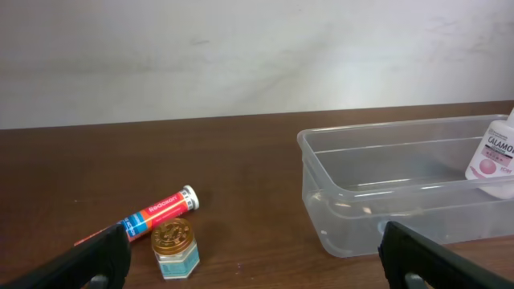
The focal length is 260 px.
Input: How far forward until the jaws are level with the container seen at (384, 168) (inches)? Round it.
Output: 10 inches
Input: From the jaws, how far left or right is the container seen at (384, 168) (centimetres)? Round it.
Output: Right by 18 centimetres
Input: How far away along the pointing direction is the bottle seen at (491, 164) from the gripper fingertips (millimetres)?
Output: 224 millimetres
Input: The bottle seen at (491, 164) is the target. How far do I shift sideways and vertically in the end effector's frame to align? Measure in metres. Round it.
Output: Right by 0.31 metres, down by 0.10 metres
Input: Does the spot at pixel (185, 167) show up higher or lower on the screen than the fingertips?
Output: Higher
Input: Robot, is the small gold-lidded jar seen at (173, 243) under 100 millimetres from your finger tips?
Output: No
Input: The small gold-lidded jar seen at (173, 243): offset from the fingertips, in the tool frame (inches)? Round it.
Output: Left by 3 inches, down by 5 inches, forward by 4 inches
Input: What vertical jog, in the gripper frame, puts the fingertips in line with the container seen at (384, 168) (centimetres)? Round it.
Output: Down by 12 centimetres
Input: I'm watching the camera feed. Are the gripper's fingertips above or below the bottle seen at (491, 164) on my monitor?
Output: Below
